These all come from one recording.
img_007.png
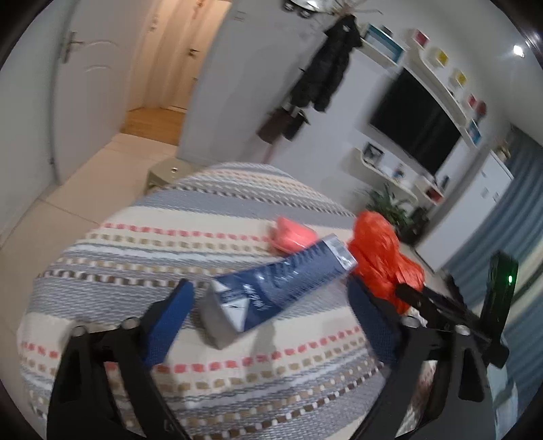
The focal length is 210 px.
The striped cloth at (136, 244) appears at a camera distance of 15.6 cm.
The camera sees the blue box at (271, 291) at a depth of 12.7 cm.
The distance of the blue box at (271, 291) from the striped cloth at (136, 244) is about 12.5 cm.
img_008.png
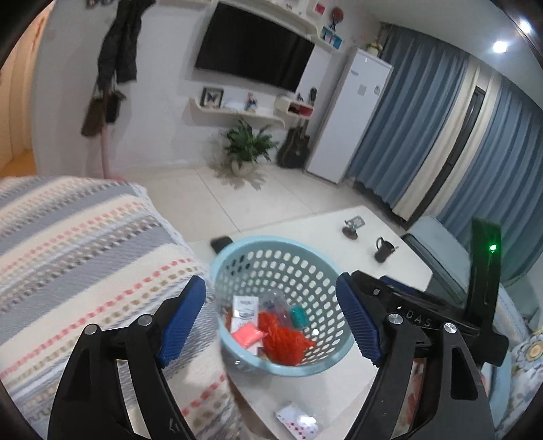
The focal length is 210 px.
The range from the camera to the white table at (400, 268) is 93.4 cm.
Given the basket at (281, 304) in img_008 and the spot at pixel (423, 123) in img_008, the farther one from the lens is the spot at pixel (423, 123) in img_008.
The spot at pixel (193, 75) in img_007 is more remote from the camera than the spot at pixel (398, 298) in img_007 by 205.8 cm.
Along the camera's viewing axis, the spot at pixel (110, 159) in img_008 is 124.9 cm out.
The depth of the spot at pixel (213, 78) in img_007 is 120.0 cm.
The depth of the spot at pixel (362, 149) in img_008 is 234.3 cm.
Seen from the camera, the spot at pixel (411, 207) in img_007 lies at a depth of 205.3 cm.
